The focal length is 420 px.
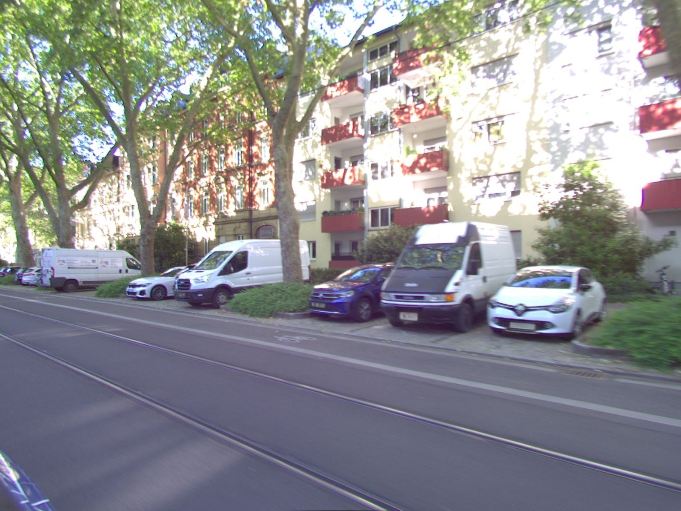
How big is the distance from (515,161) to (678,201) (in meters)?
6.68

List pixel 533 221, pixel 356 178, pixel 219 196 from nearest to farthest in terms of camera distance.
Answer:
pixel 533 221 → pixel 356 178 → pixel 219 196

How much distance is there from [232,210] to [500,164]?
21.8 m

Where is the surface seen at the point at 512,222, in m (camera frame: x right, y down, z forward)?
(8.15, -1.52, 20.08)

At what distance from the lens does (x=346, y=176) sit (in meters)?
25.9

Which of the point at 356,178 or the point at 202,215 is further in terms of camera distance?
the point at 202,215

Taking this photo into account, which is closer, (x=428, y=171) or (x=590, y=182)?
(x=590, y=182)

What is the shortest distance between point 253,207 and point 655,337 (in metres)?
29.5

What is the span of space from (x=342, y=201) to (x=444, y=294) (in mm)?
20224

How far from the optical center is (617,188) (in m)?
17.3

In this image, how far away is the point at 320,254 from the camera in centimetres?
2827

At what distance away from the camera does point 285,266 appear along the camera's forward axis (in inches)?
557

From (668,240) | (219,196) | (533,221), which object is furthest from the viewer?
(219,196)

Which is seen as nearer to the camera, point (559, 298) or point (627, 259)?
point (559, 298)

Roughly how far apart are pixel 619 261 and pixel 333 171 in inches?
645

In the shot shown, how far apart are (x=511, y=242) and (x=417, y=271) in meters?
4.22

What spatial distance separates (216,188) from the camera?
36.2 m

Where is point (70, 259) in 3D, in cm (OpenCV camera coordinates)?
(-1541, 19, 2426)

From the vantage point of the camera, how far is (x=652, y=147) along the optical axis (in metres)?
16.6

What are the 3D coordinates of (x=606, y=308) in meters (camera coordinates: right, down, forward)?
(6.51, 1.25, 10.37)

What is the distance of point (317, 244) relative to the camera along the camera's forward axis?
93.4 ft

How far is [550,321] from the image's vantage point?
8.04 m

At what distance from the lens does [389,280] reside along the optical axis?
392 inches
